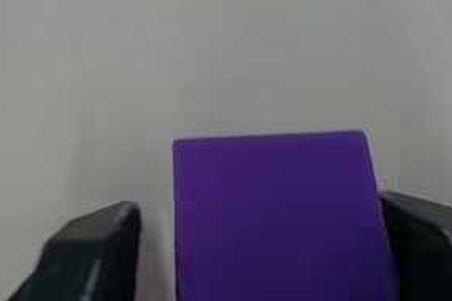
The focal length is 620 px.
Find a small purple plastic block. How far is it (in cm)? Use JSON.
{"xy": [286, 282], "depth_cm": 8.1}
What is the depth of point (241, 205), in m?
0.087
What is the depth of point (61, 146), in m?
0.124
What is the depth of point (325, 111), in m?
0.127
